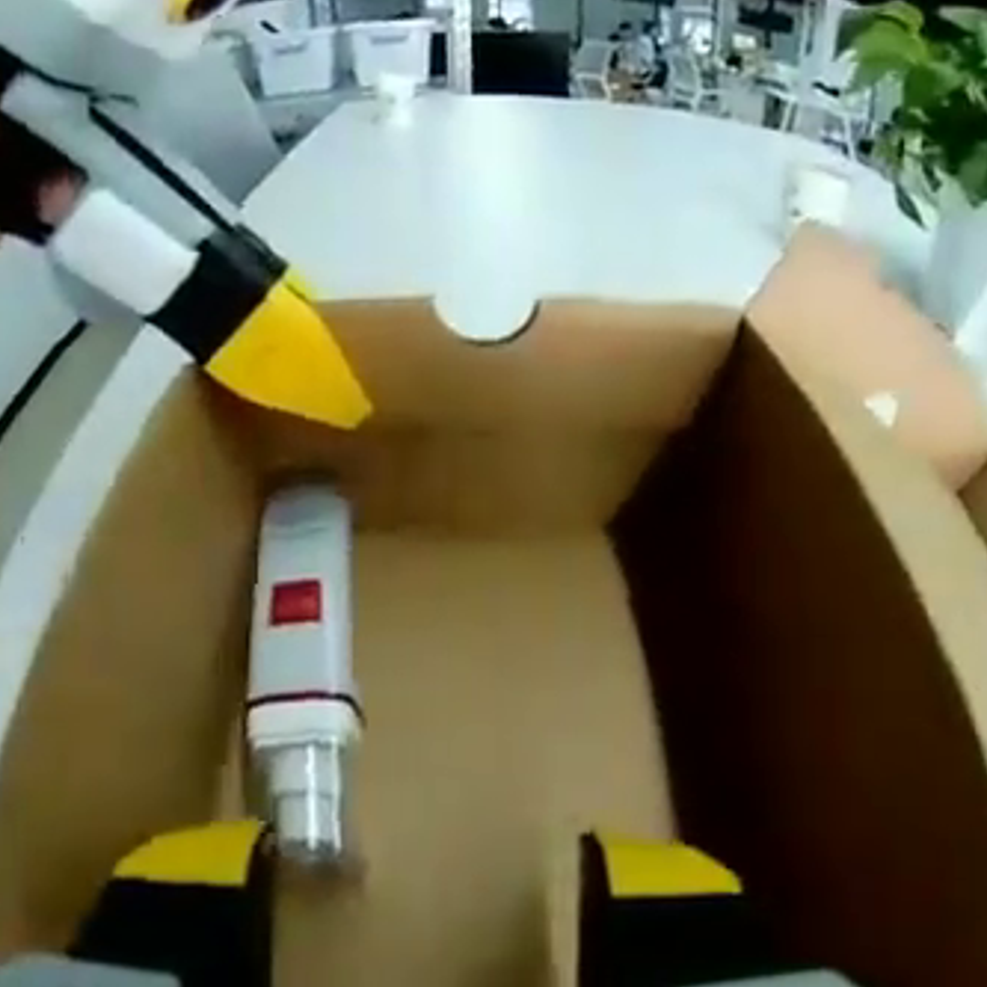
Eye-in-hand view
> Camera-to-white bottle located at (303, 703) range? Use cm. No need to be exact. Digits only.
15
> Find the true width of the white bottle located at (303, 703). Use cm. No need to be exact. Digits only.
3
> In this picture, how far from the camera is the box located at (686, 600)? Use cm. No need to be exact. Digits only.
19
